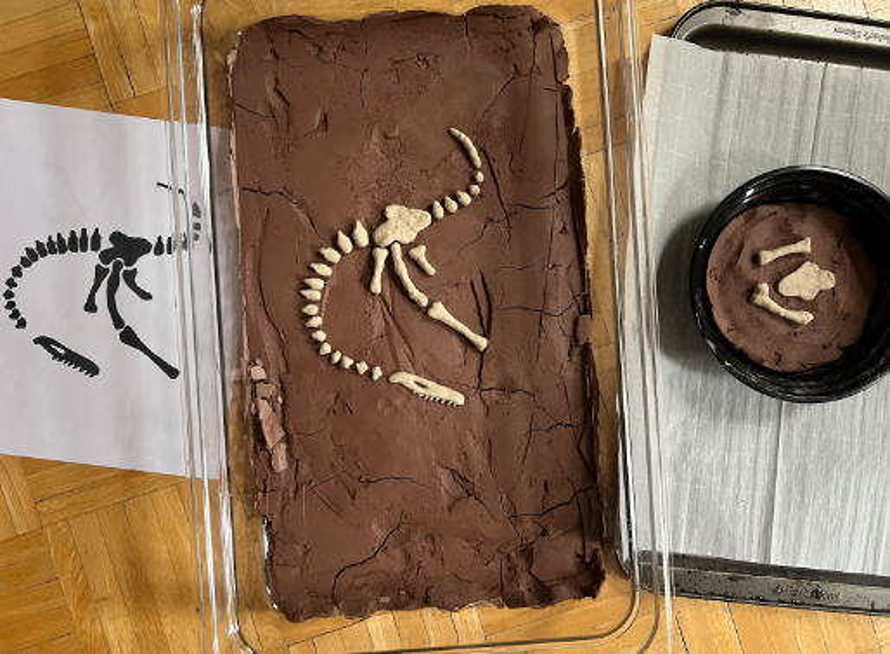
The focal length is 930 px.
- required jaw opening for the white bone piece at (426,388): 1.1 centimetres
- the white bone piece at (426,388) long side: 4.7 centimetres
